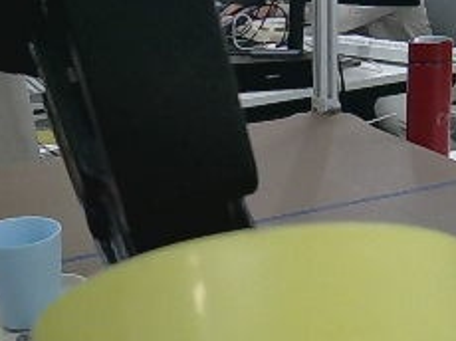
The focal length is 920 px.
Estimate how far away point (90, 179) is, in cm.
23.6
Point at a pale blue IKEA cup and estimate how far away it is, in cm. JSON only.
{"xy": [18, 246], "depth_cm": 76.9}
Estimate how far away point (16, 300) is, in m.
0.789
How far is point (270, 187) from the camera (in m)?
1.140
